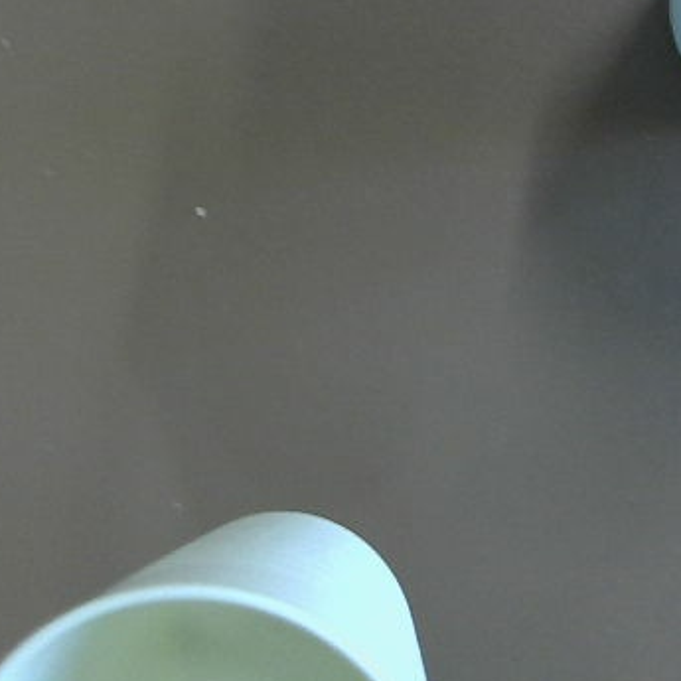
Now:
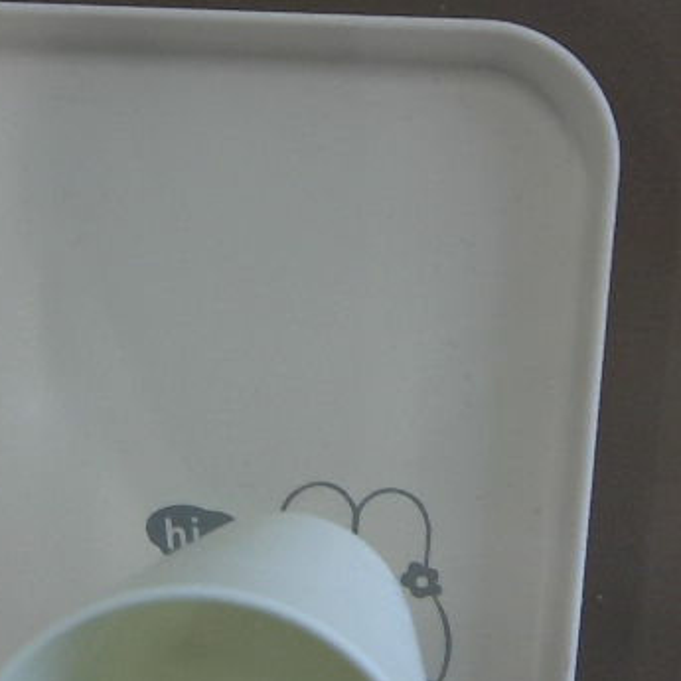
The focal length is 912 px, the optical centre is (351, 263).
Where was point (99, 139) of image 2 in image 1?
out of view
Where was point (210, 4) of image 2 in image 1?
out of view
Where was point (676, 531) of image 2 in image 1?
out of view
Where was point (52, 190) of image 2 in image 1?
out of view
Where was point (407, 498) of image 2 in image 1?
out of view
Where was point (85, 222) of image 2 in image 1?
out of view
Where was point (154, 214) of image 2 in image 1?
out of view
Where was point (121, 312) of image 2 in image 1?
out of view
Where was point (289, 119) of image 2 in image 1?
out of view
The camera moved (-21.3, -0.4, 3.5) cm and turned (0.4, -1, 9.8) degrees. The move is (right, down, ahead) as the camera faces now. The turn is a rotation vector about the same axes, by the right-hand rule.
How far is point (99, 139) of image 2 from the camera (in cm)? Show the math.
Same point in image 1: out of view, so can't triangulate
Depth ≈ 25.2 cm
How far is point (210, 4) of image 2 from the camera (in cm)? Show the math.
Same point in image 1: out of view, so can't triangulate
Depth ≈ 24.6 cm
